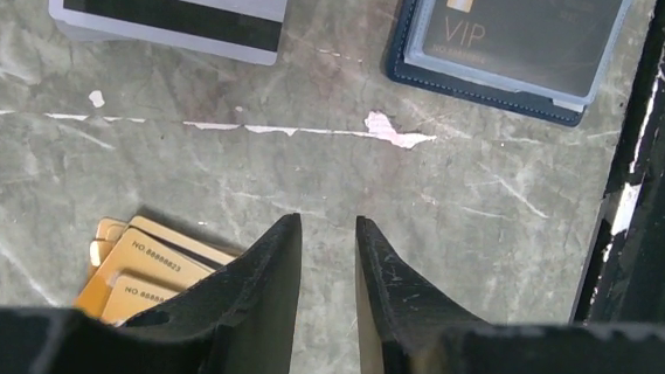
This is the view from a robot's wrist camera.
Query: What advance is still needed to bring the fingertips level with the black VIP card? (Unit: inches)
Result: It's 4.5 in.
Query: For the black VIP card, what's the left/right correction for the gripper? (Unit: inches)
Result: It comes to 3.3 in right.
